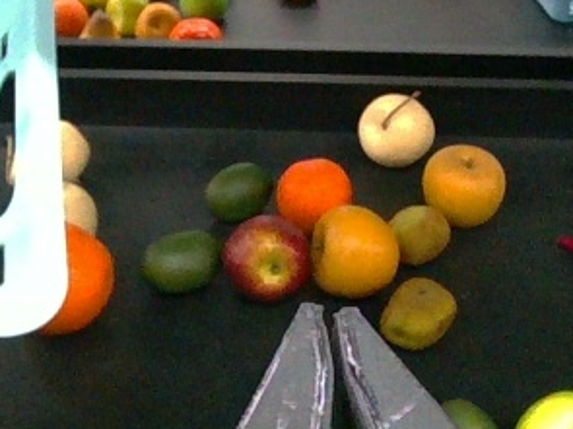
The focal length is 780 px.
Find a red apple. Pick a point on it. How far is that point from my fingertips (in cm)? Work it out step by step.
Where the fingertips would meet: at (317, 334), depth ~ 10.0 cm
Red apple: at (267, 253), depth ~ 70.5 cm
Forward = object depth - fingertip depth = 70.5 - 10.0 = 60.5 cm
Right of the fingertips ~ 0.1 cm
Down from the fingertips ~ 6.2 cm
Straight-line distance = sqrt(forward**2 + right**2 + down**2) = sqrt(60.5**2 + 0.1**2 + 6.2**2) = 60.8 cm
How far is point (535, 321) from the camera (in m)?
0.70
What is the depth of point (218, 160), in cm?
96.3
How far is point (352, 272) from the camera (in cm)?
70.2
